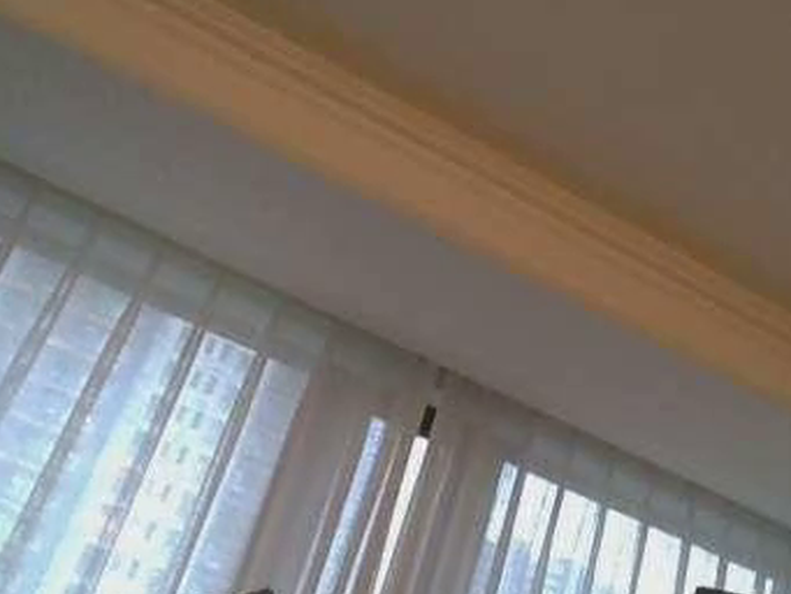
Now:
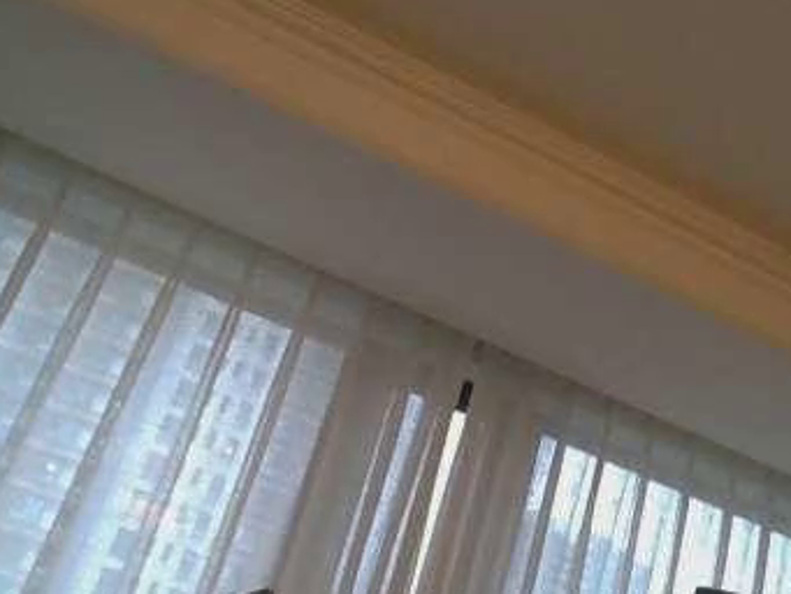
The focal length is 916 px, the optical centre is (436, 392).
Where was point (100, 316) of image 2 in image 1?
[66, 329]
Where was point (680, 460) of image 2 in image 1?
[640, 490]
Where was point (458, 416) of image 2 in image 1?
[420, 441]
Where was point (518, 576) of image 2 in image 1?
out of view
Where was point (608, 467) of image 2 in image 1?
[569, 494]
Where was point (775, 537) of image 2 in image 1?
[733, 567]
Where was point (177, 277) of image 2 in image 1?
[141, 295]
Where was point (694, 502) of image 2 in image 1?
[653, 531]
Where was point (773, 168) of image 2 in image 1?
[729, 207]
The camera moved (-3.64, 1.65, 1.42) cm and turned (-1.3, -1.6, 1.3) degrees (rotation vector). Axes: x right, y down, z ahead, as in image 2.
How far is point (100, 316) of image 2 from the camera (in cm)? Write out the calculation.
Same point in image 1: (66, 329)
Lens distortion: small
With the camera's turn undone = (66, 329) rotated by (1.3, 1.6, -1.3) degrees = (93, 317)
Disparity in x = 93 - 100 = -7 px, too small to triangulate
Estimated depth ≈ 254.6 cm
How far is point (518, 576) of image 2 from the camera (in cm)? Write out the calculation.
Same point in image 1: out of view, so can't triangulate
Estimated depth ≈ 285.8 cm
